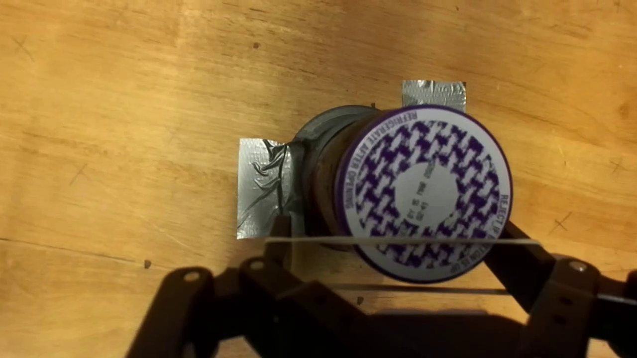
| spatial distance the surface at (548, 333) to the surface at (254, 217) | 201 mm |
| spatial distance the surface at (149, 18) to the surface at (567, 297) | 270 mm |
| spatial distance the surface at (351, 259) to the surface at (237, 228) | 85 mm |
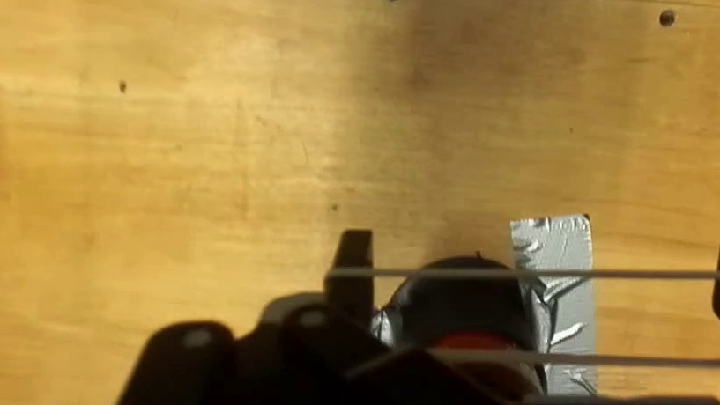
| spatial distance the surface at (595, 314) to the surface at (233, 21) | 280 mm |
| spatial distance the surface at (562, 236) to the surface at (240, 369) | 308 mm |
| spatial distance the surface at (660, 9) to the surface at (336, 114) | 195 mm |
